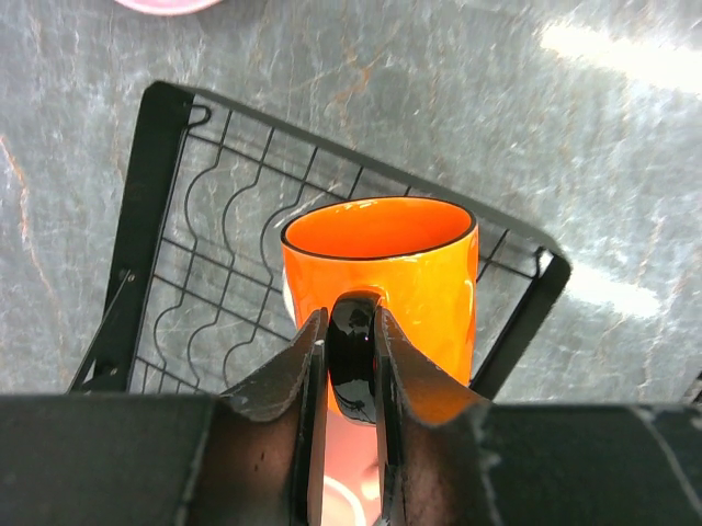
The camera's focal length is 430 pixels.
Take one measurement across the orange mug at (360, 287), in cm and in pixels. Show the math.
Physical size ≈ 7.8 cm
Edge pixels: (288, 284), (474, 292)
Apparent size = √((474 - 288)² + (292 - 284)²) = 186 px
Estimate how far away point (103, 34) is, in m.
0.344
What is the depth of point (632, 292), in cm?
29.8
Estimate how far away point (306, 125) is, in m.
0.323
